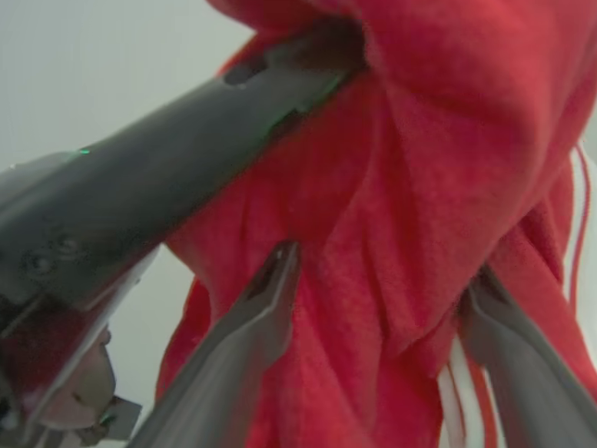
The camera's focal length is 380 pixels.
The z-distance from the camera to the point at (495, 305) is 0.079 metres.
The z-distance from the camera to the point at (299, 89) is 0.086 metres.
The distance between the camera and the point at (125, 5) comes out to 0.460 metres.
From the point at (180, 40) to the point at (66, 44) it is 0.126 metres.
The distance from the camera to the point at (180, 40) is 0.512 metres.
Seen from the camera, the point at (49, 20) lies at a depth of 0.436 metres.
